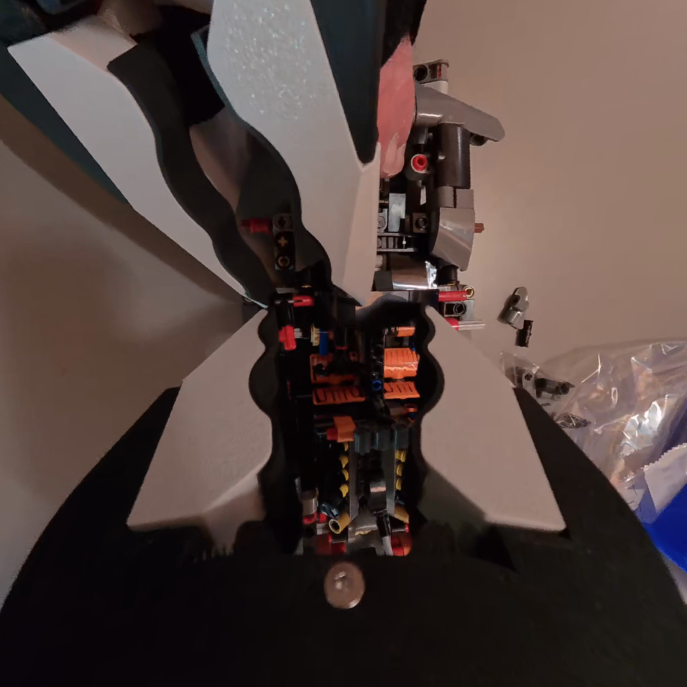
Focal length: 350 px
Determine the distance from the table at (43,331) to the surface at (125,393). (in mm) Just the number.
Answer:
45
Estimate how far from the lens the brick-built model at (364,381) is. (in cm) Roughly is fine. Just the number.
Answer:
16
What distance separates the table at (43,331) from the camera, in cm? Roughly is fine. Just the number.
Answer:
17
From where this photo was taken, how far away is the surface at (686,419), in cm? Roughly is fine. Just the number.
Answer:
22
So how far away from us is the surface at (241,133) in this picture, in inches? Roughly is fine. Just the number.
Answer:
6
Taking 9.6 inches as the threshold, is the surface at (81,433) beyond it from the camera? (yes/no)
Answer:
No.
